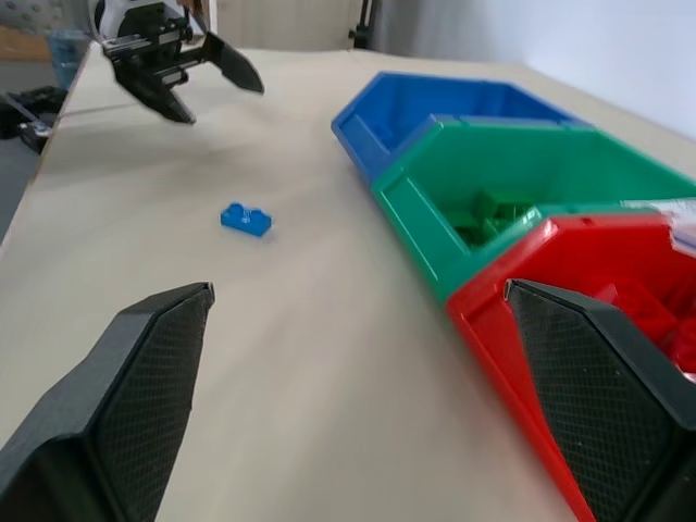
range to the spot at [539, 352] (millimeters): 89
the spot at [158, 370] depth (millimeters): 71
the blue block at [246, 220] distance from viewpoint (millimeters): 288
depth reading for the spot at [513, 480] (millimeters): 173
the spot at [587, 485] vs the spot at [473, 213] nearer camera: spot at [587, 485]
